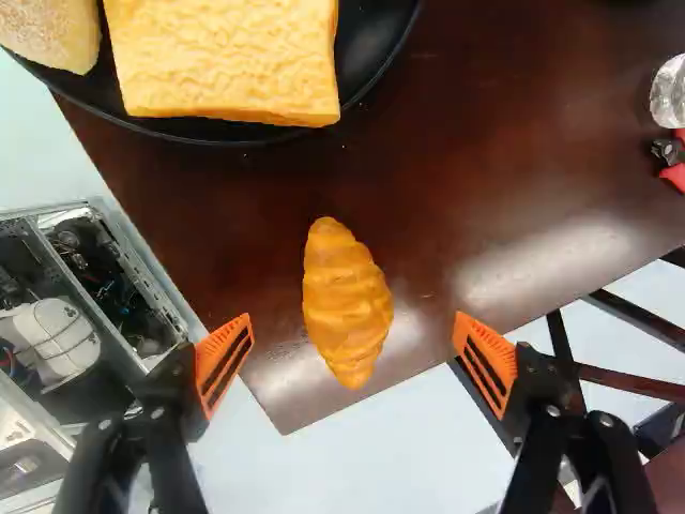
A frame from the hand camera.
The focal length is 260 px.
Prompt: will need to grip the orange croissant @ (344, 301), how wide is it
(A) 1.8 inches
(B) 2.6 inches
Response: (B)

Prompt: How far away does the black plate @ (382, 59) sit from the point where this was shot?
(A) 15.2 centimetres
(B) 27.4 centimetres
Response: (A)

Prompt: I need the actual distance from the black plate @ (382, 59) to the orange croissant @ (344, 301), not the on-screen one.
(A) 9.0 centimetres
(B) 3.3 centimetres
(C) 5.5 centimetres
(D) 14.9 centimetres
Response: (D)

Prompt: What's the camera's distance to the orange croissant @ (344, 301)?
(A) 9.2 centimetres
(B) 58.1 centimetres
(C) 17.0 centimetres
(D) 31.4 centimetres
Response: (C)

